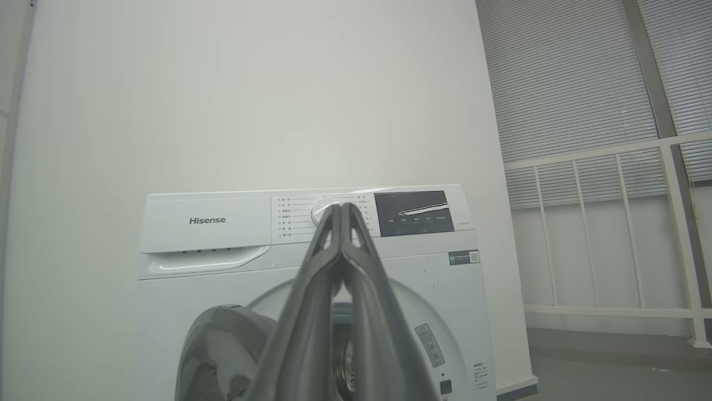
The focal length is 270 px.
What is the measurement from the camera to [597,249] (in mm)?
1601

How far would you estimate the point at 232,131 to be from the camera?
3.283ft

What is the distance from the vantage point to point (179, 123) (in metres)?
0.956

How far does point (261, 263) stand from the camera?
456 millimetres

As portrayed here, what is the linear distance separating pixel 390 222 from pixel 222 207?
0.986ft

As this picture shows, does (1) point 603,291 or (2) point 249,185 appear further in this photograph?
(1) point 603,291

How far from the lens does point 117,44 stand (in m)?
0.930

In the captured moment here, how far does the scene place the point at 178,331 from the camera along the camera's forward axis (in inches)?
16.11

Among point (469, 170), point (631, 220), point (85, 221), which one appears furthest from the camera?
point (631, 220)

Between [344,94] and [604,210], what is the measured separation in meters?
1.718

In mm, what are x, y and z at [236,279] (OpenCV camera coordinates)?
(-189, 141, 442)

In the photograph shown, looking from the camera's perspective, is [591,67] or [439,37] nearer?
[439,37]

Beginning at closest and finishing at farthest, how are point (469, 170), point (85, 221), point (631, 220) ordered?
point (85, 221)
point (469, 170)
point (631, 220)

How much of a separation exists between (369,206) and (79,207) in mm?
975

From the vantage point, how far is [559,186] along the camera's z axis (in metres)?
1.713

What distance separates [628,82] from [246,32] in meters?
2.151

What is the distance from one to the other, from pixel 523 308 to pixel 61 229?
180.7cm

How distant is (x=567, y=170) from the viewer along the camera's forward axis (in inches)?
66.31

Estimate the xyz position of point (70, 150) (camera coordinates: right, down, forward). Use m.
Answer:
(-0.928, -0.144, 0.859)

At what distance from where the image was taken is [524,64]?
1.858m

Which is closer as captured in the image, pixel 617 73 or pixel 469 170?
pixel 469 170

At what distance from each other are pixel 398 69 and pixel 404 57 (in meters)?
0.074

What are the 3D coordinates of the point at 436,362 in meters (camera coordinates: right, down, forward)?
(0.158, 0.316, 0.503)
